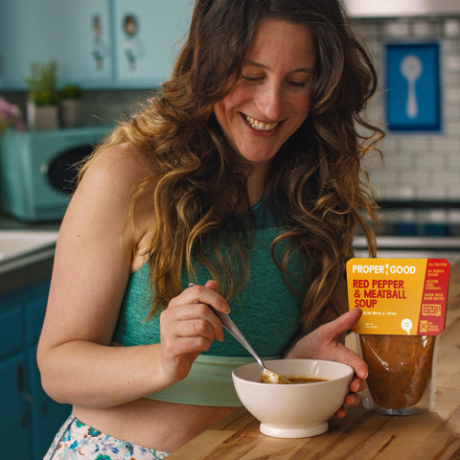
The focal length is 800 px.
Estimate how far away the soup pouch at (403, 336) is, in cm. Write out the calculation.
Endpoints: (397, 258), (397, 414)
Actual size ≈ 24.0 cm
Apparent size = 414 - 258 = 156 px
Distance from the camera = focal length × actual size / apparent size = 800 × 24.0 / 156 = 123.1 cm
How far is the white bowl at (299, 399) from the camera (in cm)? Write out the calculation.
Endpoints: (231, 375), (353, 375)
Actual size ≈ 17.1 cm
Apparent size = 353 - 231 = 122 px
Distance from the camera = focal length × actual size / apparent size = 800 × 17.1 / 122 = 112.1 cm
